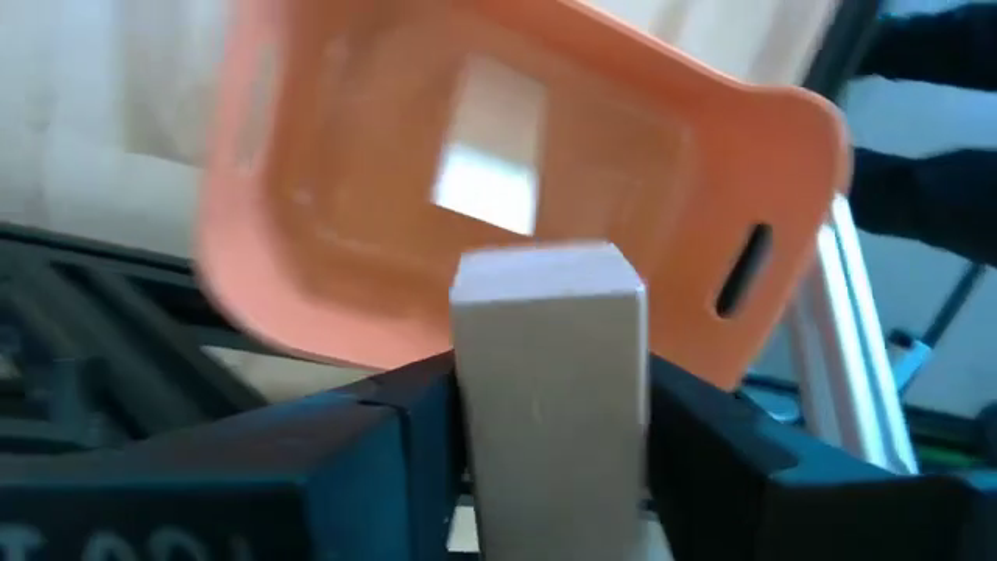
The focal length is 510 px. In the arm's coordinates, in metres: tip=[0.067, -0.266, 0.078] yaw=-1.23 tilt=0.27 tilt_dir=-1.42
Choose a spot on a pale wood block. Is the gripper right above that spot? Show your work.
Pale wood block: at (549, 314)
Going straight down, the gripper lands at: (549, 373)
Offset right in the picture ~ -0.009 m
Offset up in the picture ~ 0.026 m
Picture right, in the arm's axes = (cos(yaw), sin(yaw)) = (cos(-1.23), sin(-1.23)) = (0.334, -0.942)
Picture up, in the arm's axes = (-sin(yaw), cos(yaw)) = (0.942, 0.334)
Move = offset right * picture right + offset up * picture up = -0.009 * (0.334, -0.942) + 0.026 * (0.942, 0.334) = (0.021, 0.017) m
New position = tip + move = (0.067, -0.266) + (0.021, 0.017) = (0.088, -0.249) m
Distance to move = sqrt(0.021**2 + 0.017**2) = 0.027 m
Lined up (within 0.02 m)? 0.027 >= 0.02, so no
